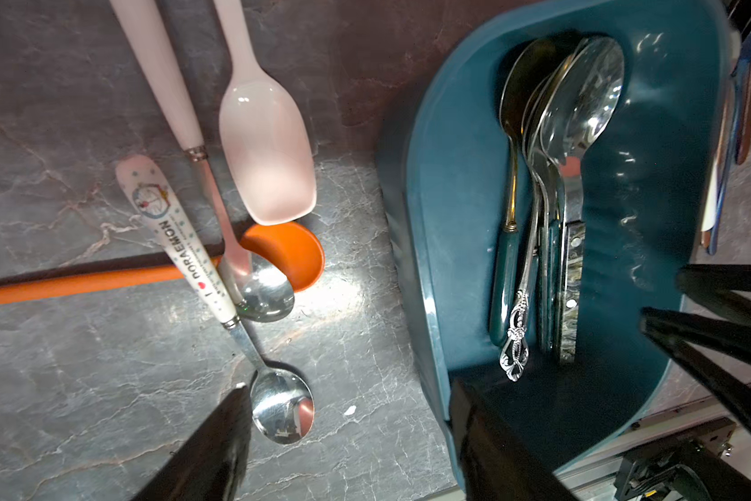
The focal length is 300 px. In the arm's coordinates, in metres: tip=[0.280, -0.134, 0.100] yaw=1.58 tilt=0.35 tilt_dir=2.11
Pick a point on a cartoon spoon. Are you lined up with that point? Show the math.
Cartoon spoon: at (187, 251)
Where the gripper would land: (312, 290)
Gap right in the image ≈ -0.055 m
Gap up in the image ≈ 0.031 m
Image right, in the arm's axes = (cos(yaw), sin(yaw)) = (cos(1.58), sin(1.58)) = (-0.009, 1.000)
Image up, in the arm's axes = (-sin(yaw), cos(yaw)) = (-1.000, -0.009)
Move = gap right × image right + gap up × image up = -0.055 × (-0.009, 1.000) + 0.031 × (-1.000, -0.009) = (-0.031, -0.055) m
New position = tip + move = (0.280, -0.134) + (-0.031, -0.055) = (0.249, -0.189) m
Distance to move = √((-0.031)² + (-0.055)²) = 0.063 m
Lined up (within 0.02 m)? 0.063 ≥ 0.02, so no
